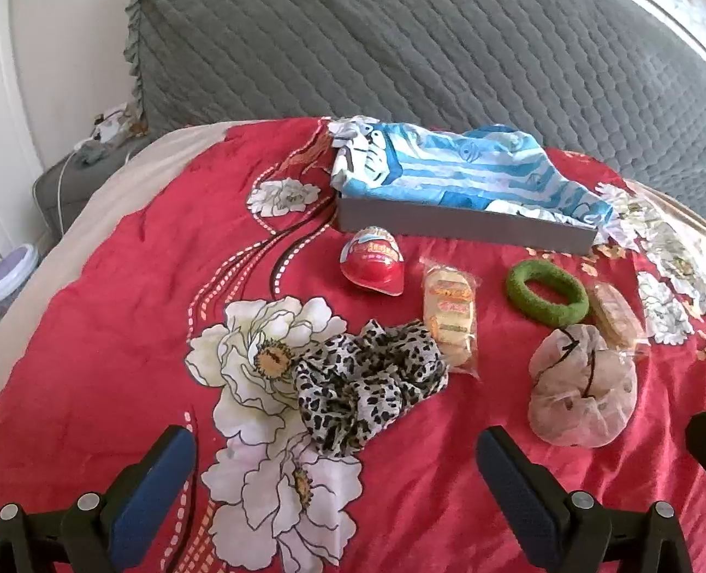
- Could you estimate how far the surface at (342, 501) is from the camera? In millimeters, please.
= 160
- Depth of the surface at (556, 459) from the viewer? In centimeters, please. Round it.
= 17
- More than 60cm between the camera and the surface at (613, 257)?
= Nope.
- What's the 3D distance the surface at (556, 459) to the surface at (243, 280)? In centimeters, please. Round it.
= 29
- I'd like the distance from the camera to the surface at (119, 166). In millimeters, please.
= 691
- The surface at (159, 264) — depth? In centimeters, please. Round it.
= 30
